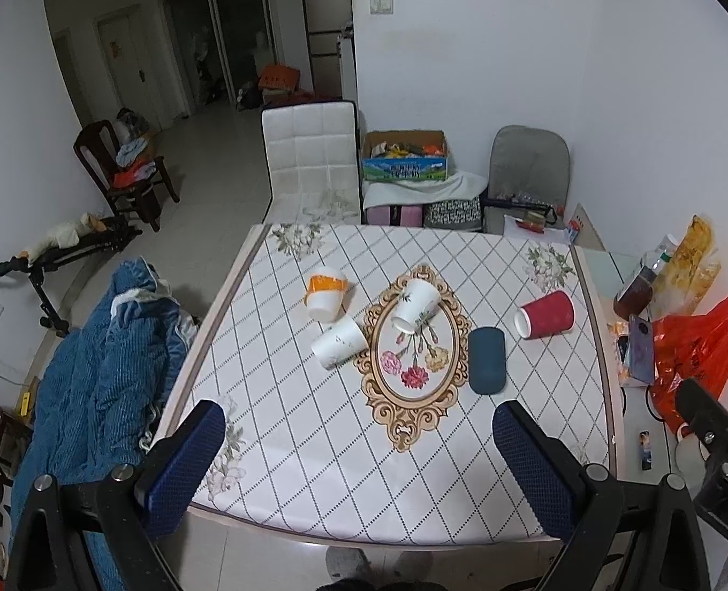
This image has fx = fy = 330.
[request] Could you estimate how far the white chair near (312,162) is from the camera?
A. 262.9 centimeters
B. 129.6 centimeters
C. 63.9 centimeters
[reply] B.
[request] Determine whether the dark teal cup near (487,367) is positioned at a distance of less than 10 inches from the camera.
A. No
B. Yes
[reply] A.
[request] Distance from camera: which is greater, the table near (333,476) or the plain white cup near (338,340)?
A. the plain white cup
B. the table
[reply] A.
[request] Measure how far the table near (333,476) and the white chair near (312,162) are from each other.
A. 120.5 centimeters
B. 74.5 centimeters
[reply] A.
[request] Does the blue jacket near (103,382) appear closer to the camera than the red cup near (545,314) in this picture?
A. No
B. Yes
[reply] A.
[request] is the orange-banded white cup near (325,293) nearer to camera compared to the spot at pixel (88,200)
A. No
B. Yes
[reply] B.
